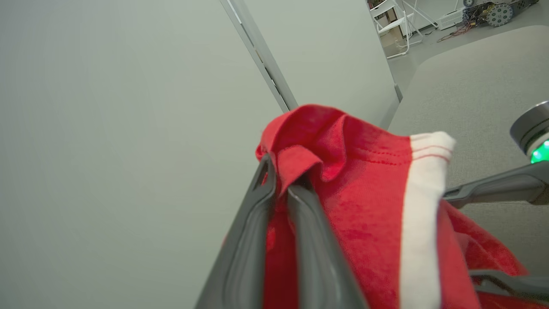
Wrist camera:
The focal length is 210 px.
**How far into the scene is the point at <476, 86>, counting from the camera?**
Around 66.0 cm.

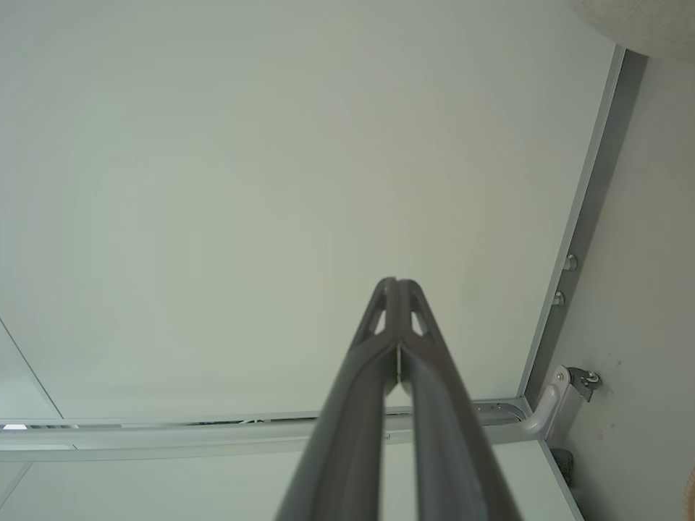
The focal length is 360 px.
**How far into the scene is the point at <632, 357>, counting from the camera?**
Around 59.7 cm.

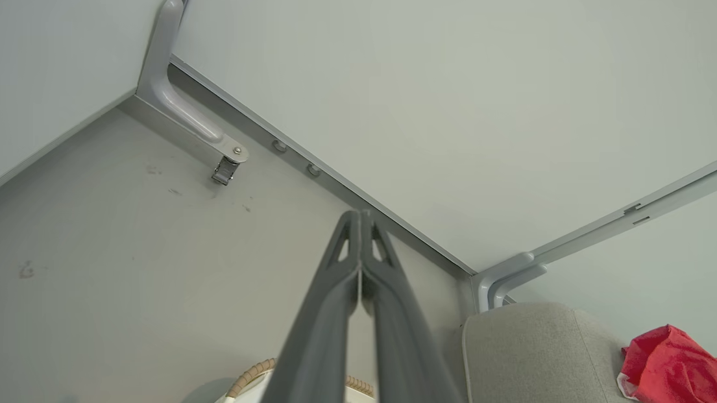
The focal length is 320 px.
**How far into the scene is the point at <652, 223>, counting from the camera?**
Around 74.5 cm.

